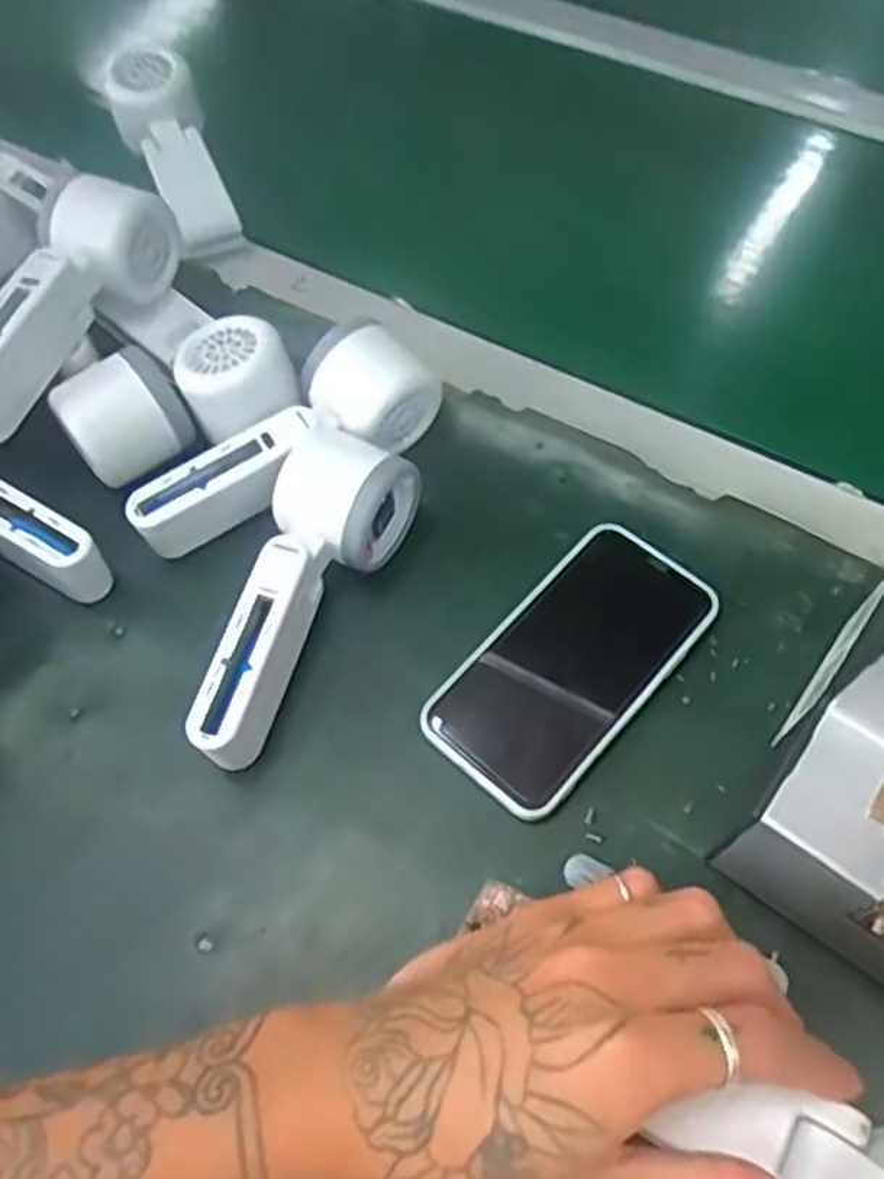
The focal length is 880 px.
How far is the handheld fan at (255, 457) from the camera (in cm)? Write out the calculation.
Opposite edges: (161, 557), (410, 352)
True size across the line of sight ≈ 16.2 cm
Apparent size = √((410 - 161)² + (557 - 352)²) = 323 px
Distance = focal length × true size / apparent size = 880 × 16.2 / 323 = 44.1 cm
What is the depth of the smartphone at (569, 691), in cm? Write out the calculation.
Opposite edges: (663, 553), (471, 779)
True size across the line of sight ≈ 13.8 cm
Apparent size = √((663 - 471)² + (779 - 553)²) = 297 px
Distance = focal length × true size / apparent size = 880 × 13.8 / 297 = 40.9 cm
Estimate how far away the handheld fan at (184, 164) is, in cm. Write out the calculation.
Opposite edges: (135, 44), (206, 255)
True size across the line of sight ≈ 14.1 cm
Apparent size = √((206 - 135)² + (255 - 44)²) = 223 px
Distance = focal length × true size / apparent size = 880 × 14.1 / 223 = 55.6 cm
